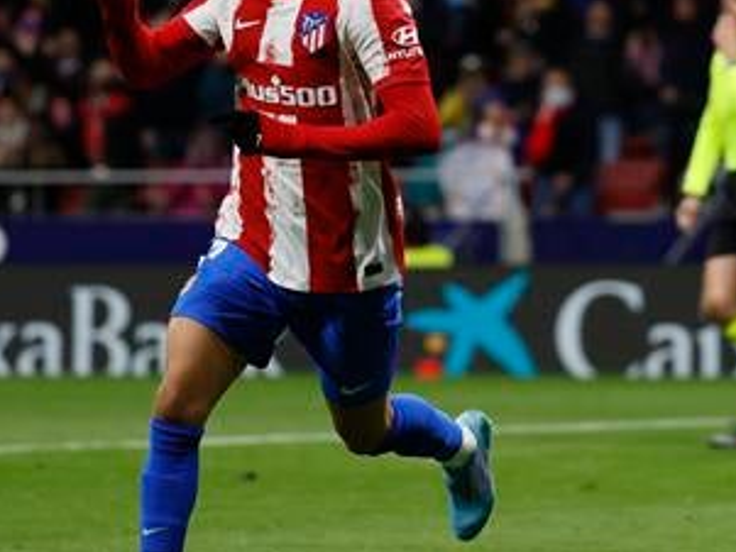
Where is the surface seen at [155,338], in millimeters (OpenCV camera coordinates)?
(-1691, 496, 26634)

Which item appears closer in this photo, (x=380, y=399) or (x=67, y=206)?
(x=380, y=399)

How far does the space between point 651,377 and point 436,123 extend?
56.1 ft

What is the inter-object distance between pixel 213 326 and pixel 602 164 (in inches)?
747

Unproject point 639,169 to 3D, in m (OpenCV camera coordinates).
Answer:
(2.25, -0.88, 27.83)

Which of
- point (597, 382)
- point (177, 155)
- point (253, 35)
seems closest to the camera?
point (253, 35)

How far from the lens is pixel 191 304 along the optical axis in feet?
30.7

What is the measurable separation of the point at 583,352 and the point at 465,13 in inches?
189

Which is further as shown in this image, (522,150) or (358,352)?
(522,150)

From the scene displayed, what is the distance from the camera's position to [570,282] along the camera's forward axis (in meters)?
26.2

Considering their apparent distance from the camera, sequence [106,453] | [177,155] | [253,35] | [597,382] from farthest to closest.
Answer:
[177,155] → [597,382] → [106,453] → [253,35]

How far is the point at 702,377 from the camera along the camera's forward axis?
26027mm

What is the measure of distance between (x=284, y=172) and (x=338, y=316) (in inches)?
17.9

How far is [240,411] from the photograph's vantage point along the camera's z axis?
21.7 metres

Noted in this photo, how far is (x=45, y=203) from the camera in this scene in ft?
95.0

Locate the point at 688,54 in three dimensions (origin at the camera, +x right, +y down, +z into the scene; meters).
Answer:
(2.65, -1.83, 27.76)

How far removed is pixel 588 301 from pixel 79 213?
491 centimetres

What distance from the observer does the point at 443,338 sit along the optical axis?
26527 millimetres

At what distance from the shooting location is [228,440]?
62.0 feet

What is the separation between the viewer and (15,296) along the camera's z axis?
88.6 ft

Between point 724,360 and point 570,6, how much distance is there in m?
4.63

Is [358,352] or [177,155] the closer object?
[358,352]

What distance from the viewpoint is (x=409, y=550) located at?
41.7ft
